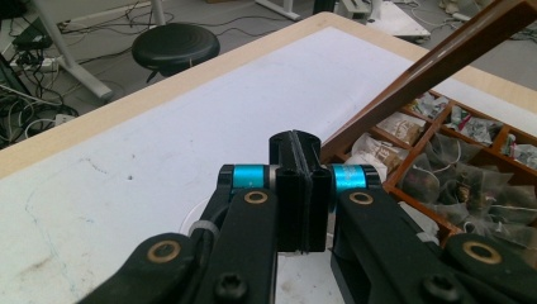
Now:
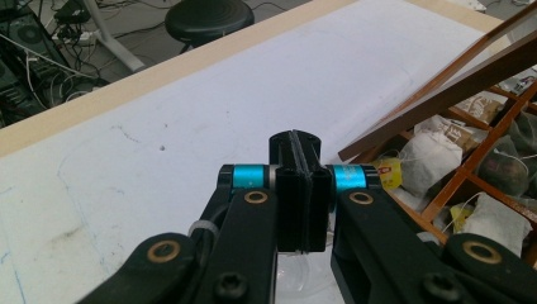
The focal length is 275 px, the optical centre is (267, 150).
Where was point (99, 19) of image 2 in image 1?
[62, 45]
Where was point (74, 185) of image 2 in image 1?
[42, 218]
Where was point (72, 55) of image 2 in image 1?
[33, 81]
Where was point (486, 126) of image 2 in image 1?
[408, 145]
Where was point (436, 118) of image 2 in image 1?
[369, 141]
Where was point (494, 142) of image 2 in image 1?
[413, 159]
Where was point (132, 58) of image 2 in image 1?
[98, 84]
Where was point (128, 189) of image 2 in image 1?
[97, 218]
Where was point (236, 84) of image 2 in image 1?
[199, 114]
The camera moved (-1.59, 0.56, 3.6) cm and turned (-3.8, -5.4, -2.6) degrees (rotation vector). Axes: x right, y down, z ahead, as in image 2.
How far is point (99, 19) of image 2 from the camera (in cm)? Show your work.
Same point in image 1: (62, 45)
Lens distortion: small
Without the rotation = (62, 45) rotated by (3.8, 5.4, 2.6) degrees = (100, 22)
Disparity in y = 22 - 19 = 3 px, too small to triangulate
Estimated depth ~ 140.5 cm
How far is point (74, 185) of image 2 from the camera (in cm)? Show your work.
Same point in image 1: (42, 218)
Lens distortion: small
Without the rotation = (42, 218) rotated by (3.8, 5.4, 2.6) degrees = (82, 186)
Disparity in x = 82 - 74 = 8 px, too small to triangulate
Estimated depth ~ 25.9 cm
